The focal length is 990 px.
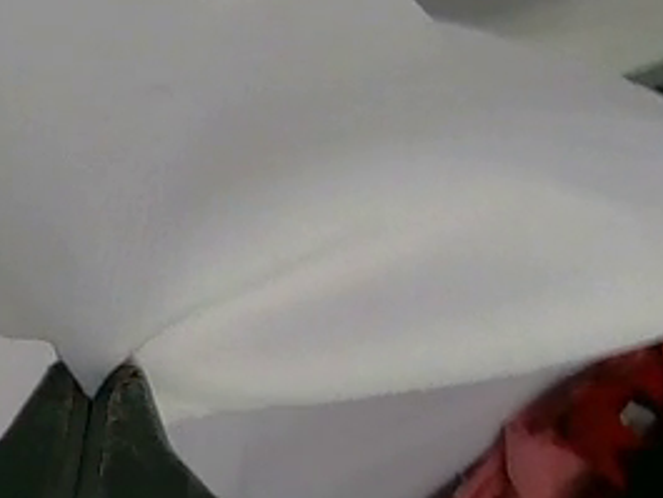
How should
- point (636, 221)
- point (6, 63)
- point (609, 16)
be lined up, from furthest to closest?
point (609, 16) → point (636, 221) → point (6, 63)

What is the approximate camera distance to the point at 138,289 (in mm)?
151

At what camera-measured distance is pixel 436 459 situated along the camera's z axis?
32.78 inches

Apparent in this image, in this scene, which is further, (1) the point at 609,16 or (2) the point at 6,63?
(1) the point at 609,16

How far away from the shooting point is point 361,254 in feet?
0.590

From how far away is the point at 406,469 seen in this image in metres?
0.807

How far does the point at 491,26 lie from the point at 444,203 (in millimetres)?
266

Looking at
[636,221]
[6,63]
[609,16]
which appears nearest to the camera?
[6,63]

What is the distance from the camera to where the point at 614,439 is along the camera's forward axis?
0.841 metres

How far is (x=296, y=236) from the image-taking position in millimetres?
171

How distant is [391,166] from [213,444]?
1.369ft

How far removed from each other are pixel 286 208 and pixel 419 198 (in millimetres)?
28

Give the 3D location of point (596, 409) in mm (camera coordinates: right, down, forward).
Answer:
(211, 131, 851)

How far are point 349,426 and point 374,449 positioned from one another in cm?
6.7

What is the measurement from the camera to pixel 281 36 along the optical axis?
0.737ft

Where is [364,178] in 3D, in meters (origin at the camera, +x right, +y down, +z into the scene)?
(0.005, -0.012, 0.181)

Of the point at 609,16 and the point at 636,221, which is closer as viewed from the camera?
the point at 636,221

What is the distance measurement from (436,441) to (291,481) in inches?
6.20

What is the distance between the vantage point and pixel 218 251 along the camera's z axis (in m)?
0.162

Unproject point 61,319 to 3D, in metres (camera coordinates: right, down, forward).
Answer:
(-0.041, 0.011, 0.146)

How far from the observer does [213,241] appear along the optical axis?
0.162 metres

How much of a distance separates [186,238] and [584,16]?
35.9cm
